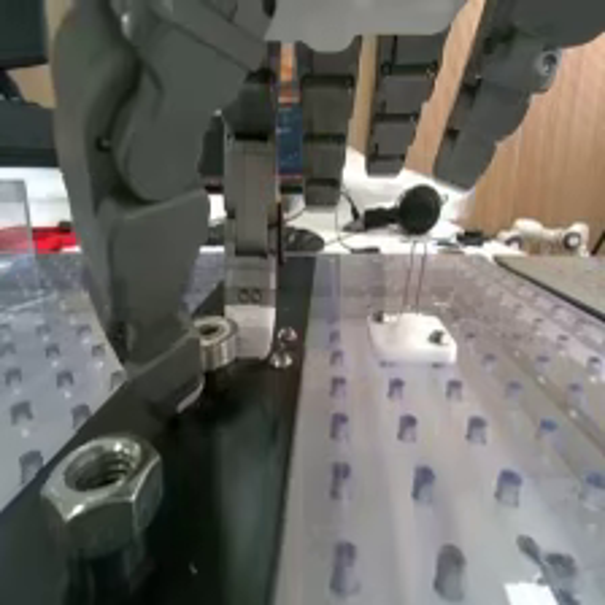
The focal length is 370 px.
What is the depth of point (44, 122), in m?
1.157
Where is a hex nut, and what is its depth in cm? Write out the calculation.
Position in the image: (103, 495)
Edge pixels: (84, 447), (131, 541)
Size in the image = √((131 − 84)² + (541 − 447)²) = 105 px
True size ≈ 2.0 cm
Depth = focal length × true size / size in the image = 370 × 2.0 / 105 = 7.0 cm
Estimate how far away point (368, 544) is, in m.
0.092
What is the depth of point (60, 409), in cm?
14.4
